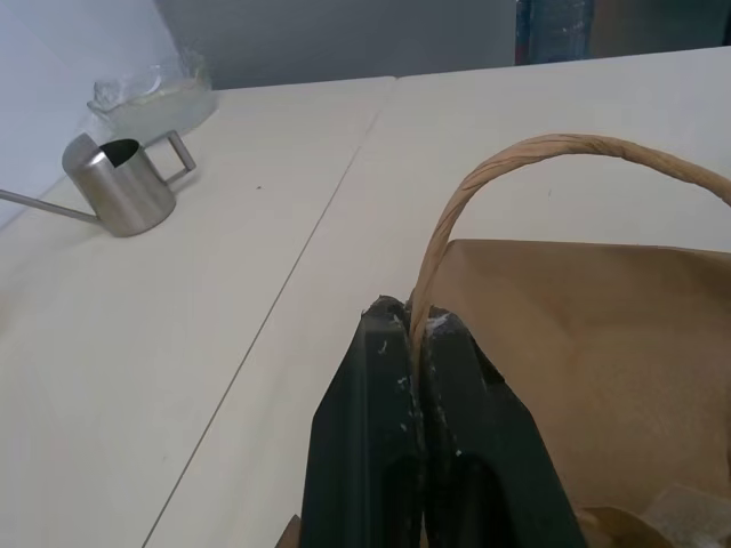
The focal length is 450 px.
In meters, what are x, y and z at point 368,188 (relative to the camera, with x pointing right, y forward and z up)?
(0.003, 0.418, 0.083)

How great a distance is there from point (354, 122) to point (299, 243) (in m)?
0.21

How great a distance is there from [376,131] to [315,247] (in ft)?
0.62

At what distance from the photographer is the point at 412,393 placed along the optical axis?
6.5 cm

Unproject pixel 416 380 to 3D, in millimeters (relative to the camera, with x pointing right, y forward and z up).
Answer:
(8, 72, -17)

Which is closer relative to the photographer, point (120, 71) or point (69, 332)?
point (69, 332)

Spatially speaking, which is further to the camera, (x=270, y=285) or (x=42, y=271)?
(x=42, y=271)

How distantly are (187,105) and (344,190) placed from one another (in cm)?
32.0

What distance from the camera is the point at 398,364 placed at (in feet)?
0.23

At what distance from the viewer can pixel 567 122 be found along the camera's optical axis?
16.39 inches

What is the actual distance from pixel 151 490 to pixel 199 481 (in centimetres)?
2.9

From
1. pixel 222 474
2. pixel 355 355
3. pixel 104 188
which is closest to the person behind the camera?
pixel 355 355

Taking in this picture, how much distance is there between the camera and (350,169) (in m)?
0.45

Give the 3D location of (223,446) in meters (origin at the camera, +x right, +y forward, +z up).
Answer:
(-0.083, 0.262, -0.099)

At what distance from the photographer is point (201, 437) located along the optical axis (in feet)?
0.88

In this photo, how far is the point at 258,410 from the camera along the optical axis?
0.27 m

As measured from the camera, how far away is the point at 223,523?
231 millimetres

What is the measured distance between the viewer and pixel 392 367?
0.07 meters

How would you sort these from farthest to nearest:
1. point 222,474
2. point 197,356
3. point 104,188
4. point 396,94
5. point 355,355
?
point 396,94 > point 104,188 > point 197,356 > point 222,474 > point 355,355

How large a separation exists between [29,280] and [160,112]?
27.3 centimetres

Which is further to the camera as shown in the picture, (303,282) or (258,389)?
(303,282)

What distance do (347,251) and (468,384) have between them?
298 mm

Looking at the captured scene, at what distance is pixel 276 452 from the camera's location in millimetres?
252
